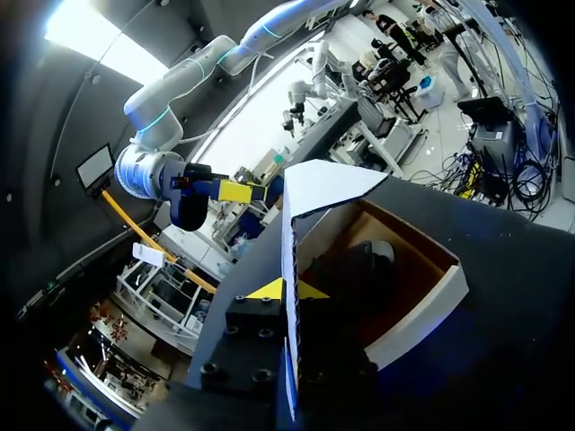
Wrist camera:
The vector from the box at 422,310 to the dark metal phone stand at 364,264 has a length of 9 centimetres.
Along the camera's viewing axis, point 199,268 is 369 centimetres out.
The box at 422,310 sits 8 centimetres from the camera.
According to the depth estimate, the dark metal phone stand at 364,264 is 17 centimetres from the camera.
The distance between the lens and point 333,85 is 161 centimetres.
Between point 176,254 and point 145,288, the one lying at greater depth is point 176,254.
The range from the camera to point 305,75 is 431 centimetres.
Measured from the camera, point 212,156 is 460 centimetres away.
